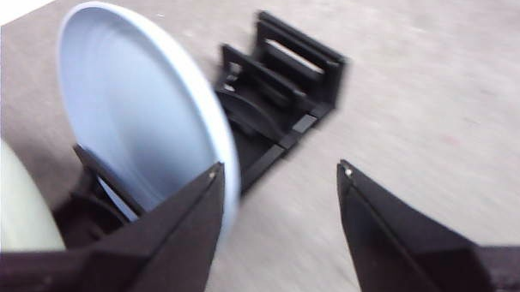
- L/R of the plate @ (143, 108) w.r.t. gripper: Left.
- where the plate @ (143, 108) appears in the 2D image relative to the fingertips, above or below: Above.
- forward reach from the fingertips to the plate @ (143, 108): 16.8 centimeters.
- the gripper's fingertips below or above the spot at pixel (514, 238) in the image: Above.
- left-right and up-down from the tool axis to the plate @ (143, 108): Left: 10.8 centimeters, down: 4.5 centimeters.
